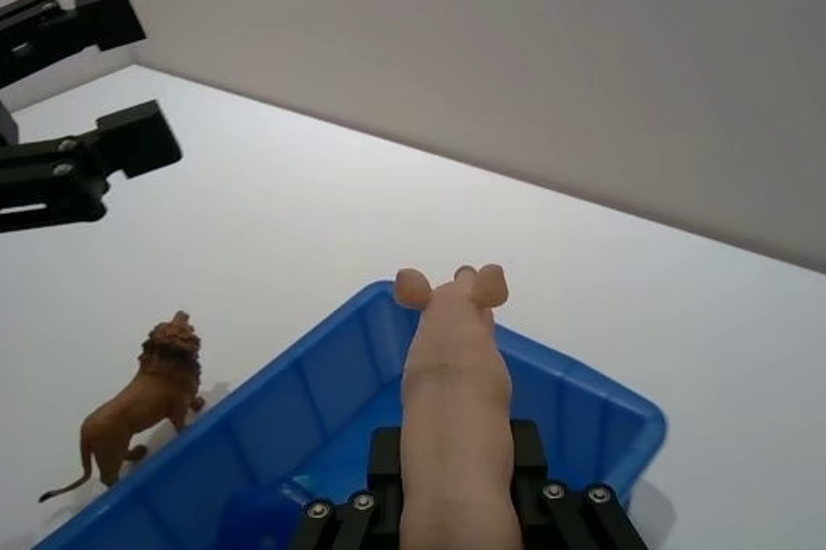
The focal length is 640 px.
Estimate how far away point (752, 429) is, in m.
0.346
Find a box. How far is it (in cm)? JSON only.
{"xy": [602, 385], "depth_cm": 28.9}
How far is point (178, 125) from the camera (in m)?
0.723
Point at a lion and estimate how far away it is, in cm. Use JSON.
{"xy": [138, 405], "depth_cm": 35.2}
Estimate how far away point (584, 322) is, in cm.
42.4
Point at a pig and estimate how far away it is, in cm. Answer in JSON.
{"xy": [451, 382], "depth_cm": 15.9}
